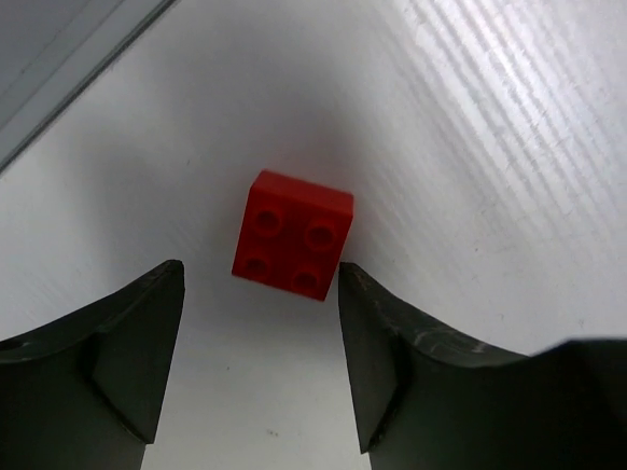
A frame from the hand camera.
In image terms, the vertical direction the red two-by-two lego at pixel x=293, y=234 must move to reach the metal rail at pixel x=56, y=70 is up.
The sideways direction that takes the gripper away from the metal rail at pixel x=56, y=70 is right.
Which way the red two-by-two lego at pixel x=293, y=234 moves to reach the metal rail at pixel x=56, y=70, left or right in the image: left.
